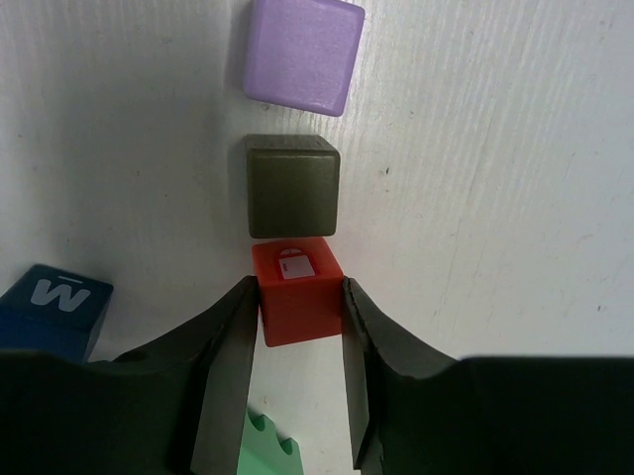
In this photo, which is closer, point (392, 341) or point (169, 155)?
point (392, 341)

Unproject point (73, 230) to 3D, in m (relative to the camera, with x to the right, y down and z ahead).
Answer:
(-0.091, -0.005, 0.143)

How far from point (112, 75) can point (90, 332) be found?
0.086m

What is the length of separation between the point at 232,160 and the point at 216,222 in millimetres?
25

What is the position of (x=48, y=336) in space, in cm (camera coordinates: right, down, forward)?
(-8.9, 3.1, 12.7)

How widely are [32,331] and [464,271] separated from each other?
17.6 cm

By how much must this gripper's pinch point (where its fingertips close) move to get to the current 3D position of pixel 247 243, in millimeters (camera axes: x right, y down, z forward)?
(-22, -16, 10)

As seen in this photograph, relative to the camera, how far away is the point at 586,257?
19.9 centimetres

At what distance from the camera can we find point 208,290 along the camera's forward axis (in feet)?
0.541

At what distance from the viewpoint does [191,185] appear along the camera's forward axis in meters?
0.145

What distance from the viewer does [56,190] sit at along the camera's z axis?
137mm

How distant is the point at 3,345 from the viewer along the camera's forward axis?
126 mm

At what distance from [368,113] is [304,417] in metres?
0.158

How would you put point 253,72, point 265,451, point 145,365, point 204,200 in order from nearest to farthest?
1. point 145,365
2. point 253,72
3. point 204,200
4. point 265,451

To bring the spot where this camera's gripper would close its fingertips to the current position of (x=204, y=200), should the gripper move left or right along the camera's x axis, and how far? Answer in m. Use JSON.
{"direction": "left", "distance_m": 0.037}

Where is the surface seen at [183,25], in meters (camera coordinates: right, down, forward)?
(-0.043, -0.070, 0.123)

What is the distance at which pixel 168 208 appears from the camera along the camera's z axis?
14.7cm

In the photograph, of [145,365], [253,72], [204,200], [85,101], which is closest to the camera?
[145,365]

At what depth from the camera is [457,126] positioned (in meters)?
0.155

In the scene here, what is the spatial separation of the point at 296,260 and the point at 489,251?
0.332 feet

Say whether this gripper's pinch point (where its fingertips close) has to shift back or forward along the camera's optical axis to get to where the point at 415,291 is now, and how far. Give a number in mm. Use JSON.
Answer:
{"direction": "forward", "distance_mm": 37}

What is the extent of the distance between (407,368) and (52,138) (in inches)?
5.30

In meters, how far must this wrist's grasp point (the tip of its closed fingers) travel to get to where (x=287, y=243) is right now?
0.017

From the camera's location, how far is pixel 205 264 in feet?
0.524

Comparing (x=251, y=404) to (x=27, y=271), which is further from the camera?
(x=251, y=404)

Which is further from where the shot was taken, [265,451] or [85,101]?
[265,451]

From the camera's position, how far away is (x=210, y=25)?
0.124m
